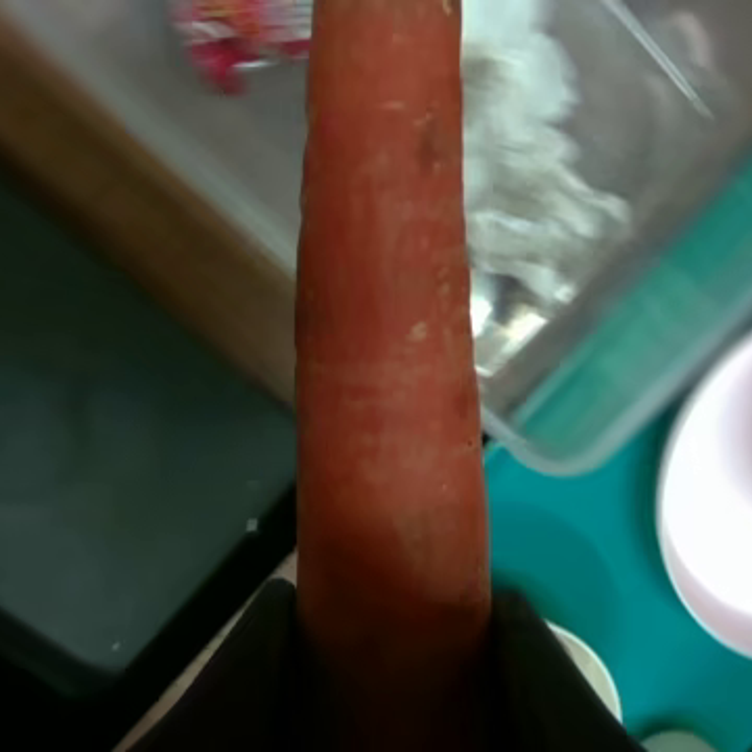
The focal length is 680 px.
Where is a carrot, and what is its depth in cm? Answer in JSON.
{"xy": [395, 575], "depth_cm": 7.7}
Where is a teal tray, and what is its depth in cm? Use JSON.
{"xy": [575, 554], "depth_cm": 33.8}
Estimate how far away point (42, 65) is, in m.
0.265
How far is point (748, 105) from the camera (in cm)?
30.2
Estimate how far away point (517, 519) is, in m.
0.330
